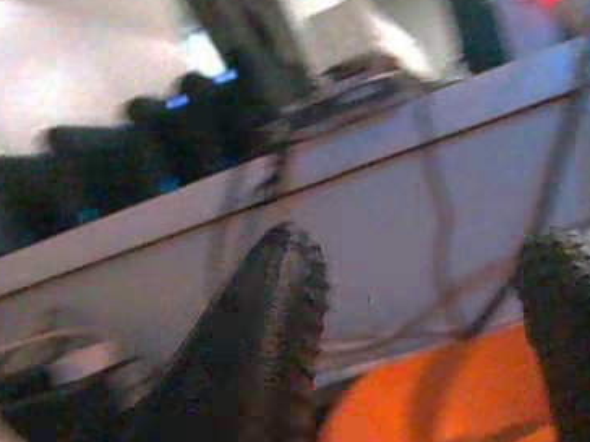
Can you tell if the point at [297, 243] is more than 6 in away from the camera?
no
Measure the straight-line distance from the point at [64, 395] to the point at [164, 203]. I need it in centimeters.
18.0 cm
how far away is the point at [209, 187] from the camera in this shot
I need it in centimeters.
58.5 cm
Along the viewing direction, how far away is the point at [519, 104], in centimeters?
47.4 cm
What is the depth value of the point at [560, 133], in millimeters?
462 mm
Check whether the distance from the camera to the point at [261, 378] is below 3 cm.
no
